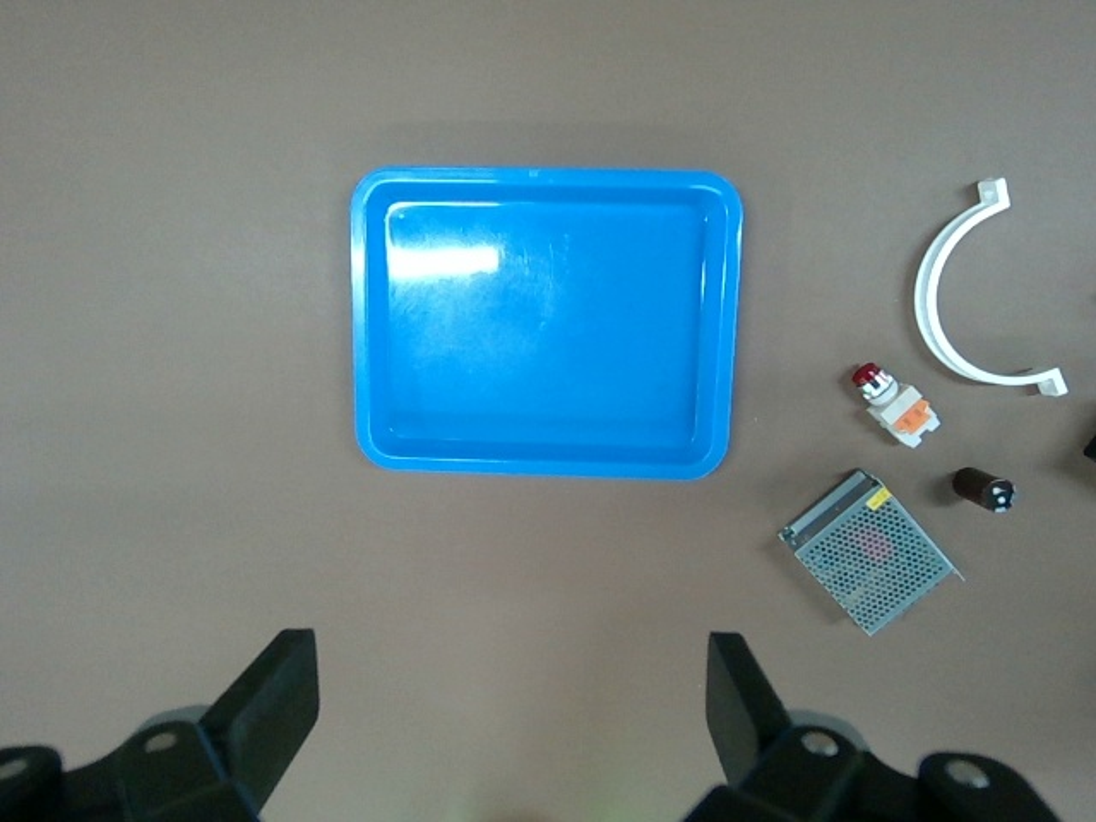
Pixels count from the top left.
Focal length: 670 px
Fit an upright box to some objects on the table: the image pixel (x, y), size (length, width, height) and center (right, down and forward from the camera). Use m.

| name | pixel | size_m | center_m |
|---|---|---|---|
| white curved plastic part | [994, 194] | [0.195, 0.098, 0.023] | [0.372, -0.091, 0.575] |
| black cylindrical part | [975, 485] | [0.031, 0.028, 0.051] | [0.387, 0.068, 0.586] |
| metal power supply | [858, 542] | [0.123, 0.098, 0.039] | [0.290, 0.127, 0.605] |
| blue plastic tray | [572, 322] | [0.331, 0.261, 0.029] | [-0.004, -0.075, 0.590] |

